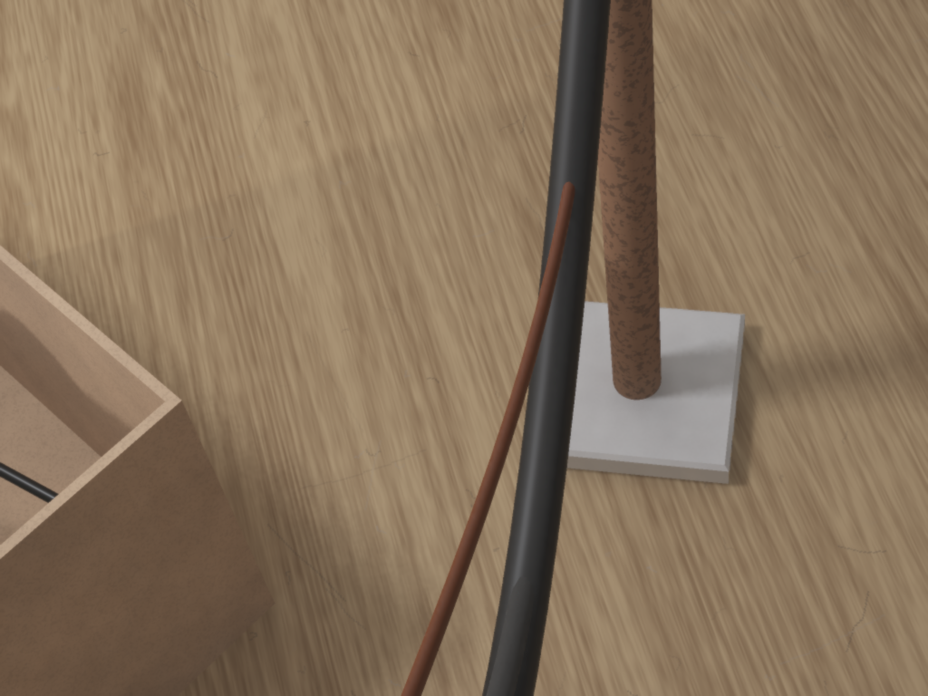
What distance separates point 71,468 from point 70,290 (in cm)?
10.6

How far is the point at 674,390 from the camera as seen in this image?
0.79 metres

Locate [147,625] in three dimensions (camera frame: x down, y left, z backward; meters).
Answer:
(0.111, 0.126, -0.695)

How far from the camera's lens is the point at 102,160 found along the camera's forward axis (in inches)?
36.22

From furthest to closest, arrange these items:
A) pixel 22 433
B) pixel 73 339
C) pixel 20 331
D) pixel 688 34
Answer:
pixel 688 34 → pixel 22 433 → pixel 20 331 → pixel 73 339

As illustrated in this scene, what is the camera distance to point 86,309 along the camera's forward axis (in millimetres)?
867

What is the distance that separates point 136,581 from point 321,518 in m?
0.13

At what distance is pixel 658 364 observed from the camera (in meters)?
0.77

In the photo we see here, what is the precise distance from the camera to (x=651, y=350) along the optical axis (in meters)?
0.76

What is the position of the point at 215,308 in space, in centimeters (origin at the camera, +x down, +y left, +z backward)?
(-1.9, 12.3, -85.9)

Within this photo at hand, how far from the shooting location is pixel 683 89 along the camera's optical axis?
2.966ft

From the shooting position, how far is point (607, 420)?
782 millimetres

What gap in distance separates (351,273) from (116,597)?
24.8cm

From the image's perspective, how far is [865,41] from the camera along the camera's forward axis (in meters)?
0.91

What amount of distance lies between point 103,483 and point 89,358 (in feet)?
0.24

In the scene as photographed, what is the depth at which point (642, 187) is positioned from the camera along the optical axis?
661 mm

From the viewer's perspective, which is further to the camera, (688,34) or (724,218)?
(688,34)

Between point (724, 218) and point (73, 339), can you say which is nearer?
point (73, 339)

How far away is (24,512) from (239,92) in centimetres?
26.4

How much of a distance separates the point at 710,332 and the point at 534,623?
0.35m

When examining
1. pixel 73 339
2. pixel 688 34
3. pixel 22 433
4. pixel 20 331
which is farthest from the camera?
pixel 688 34

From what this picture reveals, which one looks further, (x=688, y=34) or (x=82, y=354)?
(x=688, y=34)

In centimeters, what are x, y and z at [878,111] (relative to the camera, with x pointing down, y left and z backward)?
(-11.9, -21.0, -88.2)
